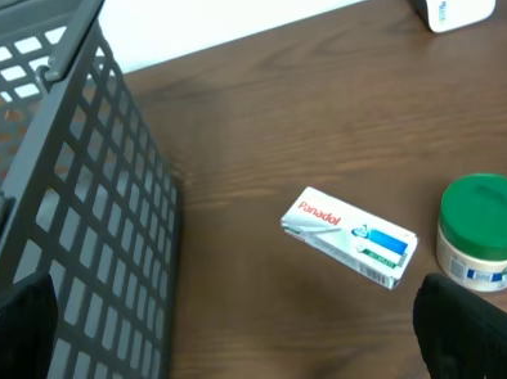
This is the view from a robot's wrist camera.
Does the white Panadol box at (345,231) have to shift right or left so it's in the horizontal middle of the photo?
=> left
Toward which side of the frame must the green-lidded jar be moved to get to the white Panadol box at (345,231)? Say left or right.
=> left
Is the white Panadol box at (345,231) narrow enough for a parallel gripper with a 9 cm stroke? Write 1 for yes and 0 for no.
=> 1
